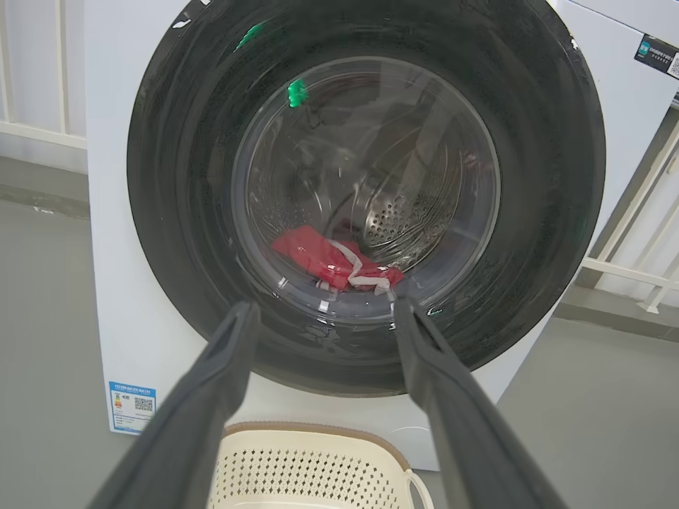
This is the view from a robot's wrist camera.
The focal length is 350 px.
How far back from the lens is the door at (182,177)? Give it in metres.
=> 0.328 m
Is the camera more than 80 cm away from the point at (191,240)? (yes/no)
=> No
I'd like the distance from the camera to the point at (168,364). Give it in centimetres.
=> 45.9 cm
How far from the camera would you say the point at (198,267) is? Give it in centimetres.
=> 36.4 cm
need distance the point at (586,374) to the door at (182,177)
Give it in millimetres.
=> 1174 mm
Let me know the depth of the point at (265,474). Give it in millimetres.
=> 491 mm
